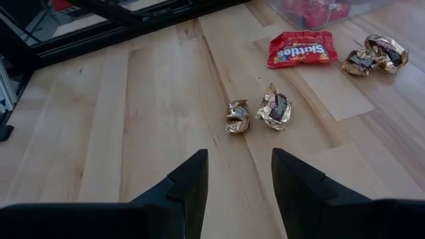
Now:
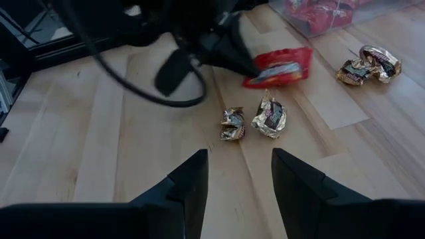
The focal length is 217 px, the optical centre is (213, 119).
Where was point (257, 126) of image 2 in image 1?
[261, 118]
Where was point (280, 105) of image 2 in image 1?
[285, 97]
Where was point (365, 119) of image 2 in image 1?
[371, 109]
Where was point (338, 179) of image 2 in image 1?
[345, 170]
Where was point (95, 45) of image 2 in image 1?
[97, 41]
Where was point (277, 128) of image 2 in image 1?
[282, 120]
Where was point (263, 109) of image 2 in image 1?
[267, 101]
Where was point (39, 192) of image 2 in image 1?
[46, 187]
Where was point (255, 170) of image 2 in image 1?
[261, 163]
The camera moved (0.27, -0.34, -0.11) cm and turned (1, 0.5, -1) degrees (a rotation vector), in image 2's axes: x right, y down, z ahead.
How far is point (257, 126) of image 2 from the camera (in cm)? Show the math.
In image 1: (261, 118)
Lens distortion: small
Without the rotation = (261, 118) rotated by (-1, -0.5, 1) degrees = (259, 123)
Shift in y = 123 - 126 = -3 px, too small to triangulate
Depth ≈ 21.9 cm
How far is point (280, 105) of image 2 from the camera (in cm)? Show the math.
In image 1: (285, 97)
Lens distortion: small
Without the rotation = (285, 97) rotated by (-1, -0.5, 1) degrees = (283, 102)
Shift in x = 283 - 280 = 3 px, too small to triangulate
Depth ≈ 23.4 cm
